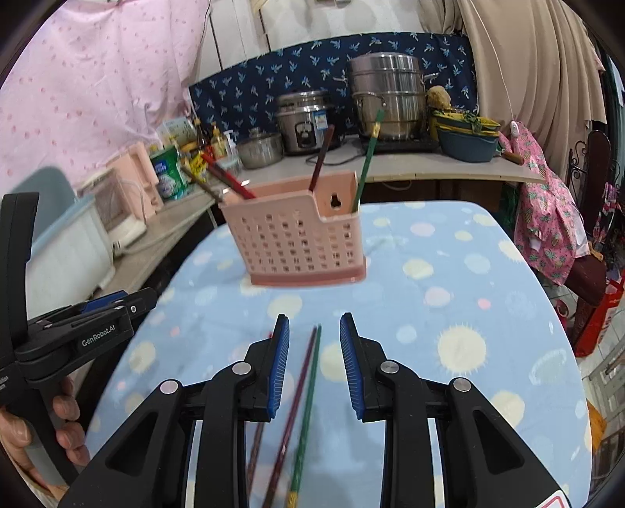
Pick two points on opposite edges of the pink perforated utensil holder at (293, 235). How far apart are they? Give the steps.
Physical size: about 16.0 cm
Opposite edges: (287, 179), (298, 285)
Apparent size = sqrt((298 - 287)^2 + (285 - 179)^2) = 107 px
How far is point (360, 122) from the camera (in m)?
0.77
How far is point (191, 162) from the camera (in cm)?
91.5
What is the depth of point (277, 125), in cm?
86.9
